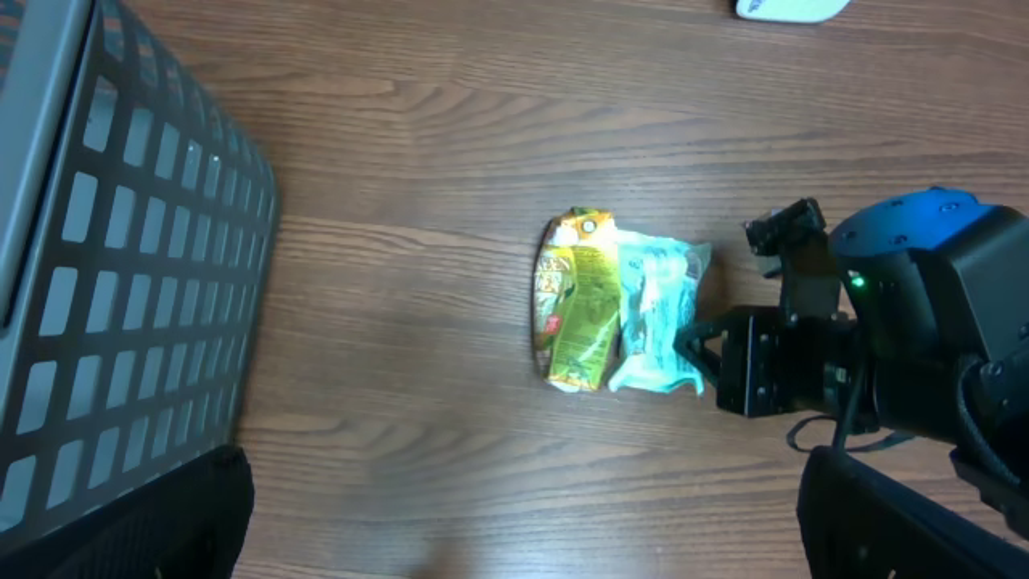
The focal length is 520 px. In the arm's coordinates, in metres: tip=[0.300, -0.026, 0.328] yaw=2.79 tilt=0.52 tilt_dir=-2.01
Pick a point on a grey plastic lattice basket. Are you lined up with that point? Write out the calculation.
Grey plastic lattice basket: pixel (140, 198)
Going straight down, the gripper lands at: (492, 357)
Gap right in the image ≈ -0.160 m
Gap up in the image ≈ 0.082 m
Image right, in the arm's axes = (cos(yaw), sin(yaw)) = (cos(2.79), sin(2.79)) = (-0.939, 0.344)
Image up, in the arm's axes = (-sin(yaw), cos(yaw)) = (-0.344, -0.939)
Move = gap right · image right + gap up · image up = -0.160 · (-0.939, 0.344) + 0.082 · (-0.344, -0.939) = (0.122, -0.132) m
Target = tip + move = (0.300, -0.026) + (0.122, -0.132) = (0.422, -0.158) m
Distance to move = √(0.122² + (-0.132)²) = 0.180 m
Lined up (within 0.02 m)? 0.180 ≥ 0.02, so no
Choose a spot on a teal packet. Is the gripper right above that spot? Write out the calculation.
Teal packet: pixel (663, 264)
Going straight down, the gripper lands at: (492, 357)
Gap right in the image ≈ 0.130 m
Gap up in the image ≈ 0.075 m
Image right, in the arm's axes = (cos(yaw), sin(yaw)) = (cos(2.79), sin(2.79)) = (-0.939, 0.344)
Image up, in the arm's axes = (-sin(yaw), cos(yaw)) = (-0.344, -0.939)
Move = gap right · image right + gap up · image up = 0.130 · (-0.939, 0.344) + 0.075 · (-0.344, -0.939) = (-0.148, -0.026) m
Target = tip + move = (0.300, -0.026) + (-0.148, -0.026) = (0.152, -0.052) m
Distance to move = √((-0.148)² + (-0.026)²) = 0.150 m
Lined up (within 0.02 m)? 0.150 ≥ 0.02, so no
